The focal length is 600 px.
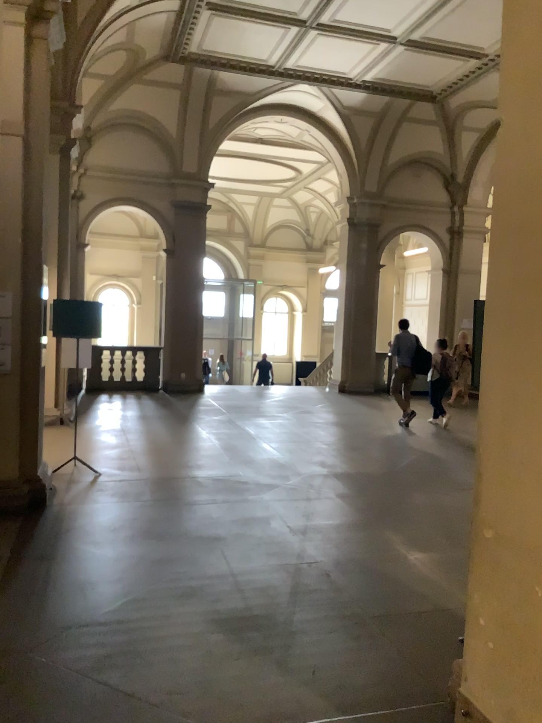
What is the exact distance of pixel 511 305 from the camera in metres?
2.21

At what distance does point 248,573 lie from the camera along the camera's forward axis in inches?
156

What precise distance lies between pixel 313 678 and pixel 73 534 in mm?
2343

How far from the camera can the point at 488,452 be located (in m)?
2.31

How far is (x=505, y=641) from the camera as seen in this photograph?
216 centimetres

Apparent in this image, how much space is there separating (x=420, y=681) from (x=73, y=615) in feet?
6.06

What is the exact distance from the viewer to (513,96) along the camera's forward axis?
2207 mm

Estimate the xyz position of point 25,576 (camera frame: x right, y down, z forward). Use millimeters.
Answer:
(-1513, 1377, 3742)

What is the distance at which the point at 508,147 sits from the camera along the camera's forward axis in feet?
7.27

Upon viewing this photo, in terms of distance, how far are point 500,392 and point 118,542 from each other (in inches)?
123

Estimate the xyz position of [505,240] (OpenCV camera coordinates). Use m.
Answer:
(0.88, -0.43, 2.27)

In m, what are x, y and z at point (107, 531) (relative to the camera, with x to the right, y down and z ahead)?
(-1.24, 1.35, 4.59)

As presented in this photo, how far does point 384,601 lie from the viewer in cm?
363

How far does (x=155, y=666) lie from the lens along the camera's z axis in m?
2.86

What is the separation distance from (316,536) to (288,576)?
761 millimetres

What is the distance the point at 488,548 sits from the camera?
2.27 metres
